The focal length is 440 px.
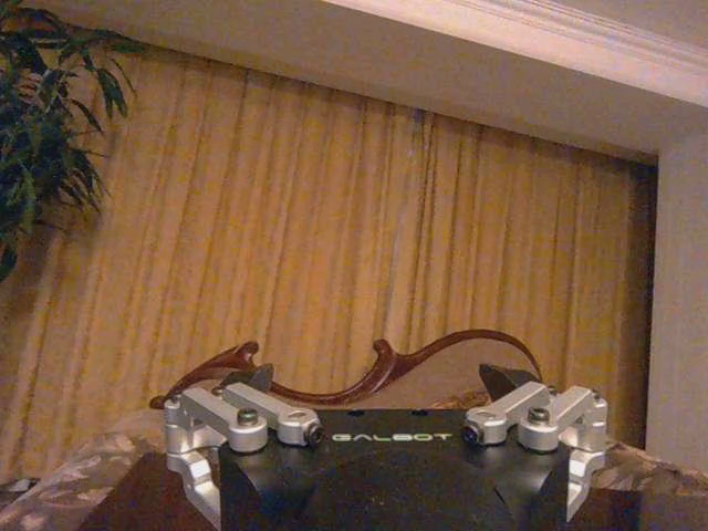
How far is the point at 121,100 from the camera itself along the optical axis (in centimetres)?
180.6

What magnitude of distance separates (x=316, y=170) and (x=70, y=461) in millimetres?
1789

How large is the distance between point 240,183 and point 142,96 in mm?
683

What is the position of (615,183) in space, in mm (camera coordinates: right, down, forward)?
(1736, -582, 2890)

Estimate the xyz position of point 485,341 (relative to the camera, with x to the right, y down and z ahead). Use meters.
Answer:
(0.594, 0.328, 2.002)

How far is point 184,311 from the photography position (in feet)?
7.40

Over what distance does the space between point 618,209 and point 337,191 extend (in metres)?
1.89

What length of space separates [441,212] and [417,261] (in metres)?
0.34

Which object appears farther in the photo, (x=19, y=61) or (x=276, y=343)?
(x=276, y=343)

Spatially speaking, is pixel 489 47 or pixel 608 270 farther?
pixel 608 270

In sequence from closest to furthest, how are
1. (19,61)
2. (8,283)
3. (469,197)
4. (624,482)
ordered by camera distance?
(624,482) → (19,61) → (8,283) → (469,197)

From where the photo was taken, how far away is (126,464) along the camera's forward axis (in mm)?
1123

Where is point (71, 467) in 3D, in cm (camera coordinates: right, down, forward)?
(-68.8, 47.7, 104.1)

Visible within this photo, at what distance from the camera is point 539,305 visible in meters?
2.68

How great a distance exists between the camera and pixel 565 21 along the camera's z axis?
74.83 inches

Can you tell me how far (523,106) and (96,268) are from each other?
236.3 cm

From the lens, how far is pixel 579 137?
102.87 inches

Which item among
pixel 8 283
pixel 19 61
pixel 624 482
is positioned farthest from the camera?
pixel 8 283

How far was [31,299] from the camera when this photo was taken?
2.08 m

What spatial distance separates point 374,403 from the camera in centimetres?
184.6

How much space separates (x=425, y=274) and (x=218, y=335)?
47.02 inches

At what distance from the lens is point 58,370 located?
6.855ft
